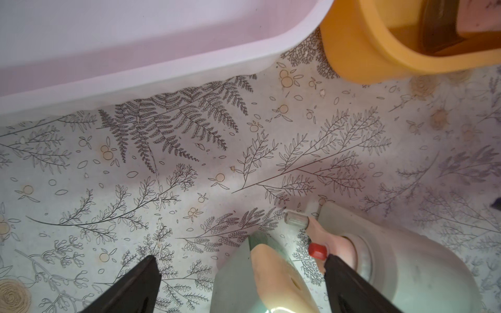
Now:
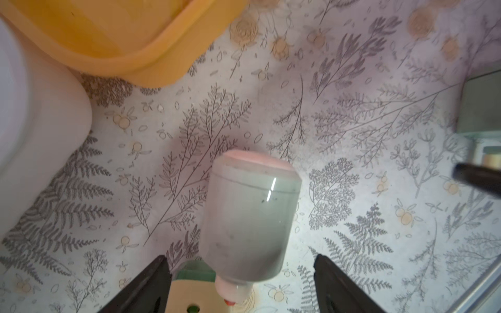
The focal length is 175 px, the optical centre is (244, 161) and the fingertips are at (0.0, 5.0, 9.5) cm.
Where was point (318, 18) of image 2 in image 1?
[479, 117]
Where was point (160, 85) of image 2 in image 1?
[340, 75]
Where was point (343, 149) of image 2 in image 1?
[431, 231]
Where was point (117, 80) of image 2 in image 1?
[305, 44]
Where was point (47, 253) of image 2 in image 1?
[148, 139]
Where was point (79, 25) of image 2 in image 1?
out of view
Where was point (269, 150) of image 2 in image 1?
[379, 190]
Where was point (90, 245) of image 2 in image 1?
[188, 159]
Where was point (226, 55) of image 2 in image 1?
[397, 92]
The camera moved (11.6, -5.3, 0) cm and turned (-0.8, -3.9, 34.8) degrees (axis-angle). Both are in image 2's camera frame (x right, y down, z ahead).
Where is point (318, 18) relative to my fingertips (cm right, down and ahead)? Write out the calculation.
Same point in image 1: (479, 117)
Lens distortion: small
Without the rotation = (479, 117) rotated by (0.8, 3.9, -34.8) degrees = (440, -33)
Parallax in x = 440 − 318 = 122 px
Pixels from centre = 440 − 244 = 196 px
Depth = (focal length × move right − pixels from centre × move ahead) / parallax = (175 × 11.6 − 196 × 0) / 122 = (2030 − 0) / 122 = 2030 / 122 = 16.6 cm
Right of the camera ≈ 7.0 cm
Down from the camera ≈ -12.8 cm
Offset = (right, down, depth) − fingertips = (7.0, -12.8, 16.6) − (0.0, 5.0, 9.5) = (7.0, -17.8, 7.1) cm
Between the fingers? no
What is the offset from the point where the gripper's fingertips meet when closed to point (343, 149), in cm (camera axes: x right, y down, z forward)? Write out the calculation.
Same point in image 1: (431, 231)
Lens distortion: small
Without the rotation = (431, 231) rotated by (0.8, 3.9, -34.8) degrees = (465, 102)
Parallax in x = 465 − 343 = 122 px
Pixels from centre = 465 − 244 = 221 px
Depth = (focal length × move right − pixels from centre × move ahead) / parallax = (175 × 11.6 − 221 × 0) / 122 = (2030 − 0) / 122 = 2030 / 122 = 16.6 cm
Right of the camera = (x − centre x) × depth / focal length = (343 − 244) × 16.6 / 175 = 9.4 cm
Down from the camera = (y − centre y) × depth / focal length = (149 − 161) × 16.6 / 175 = -1.1 cm
Offset = (right, down, depth) − fingertips = (9.4, -1.1, 16.6) − (0.0, 5.0, 9.5) = (9.4, -6.1, 7.1) cm
Between the fingers? no
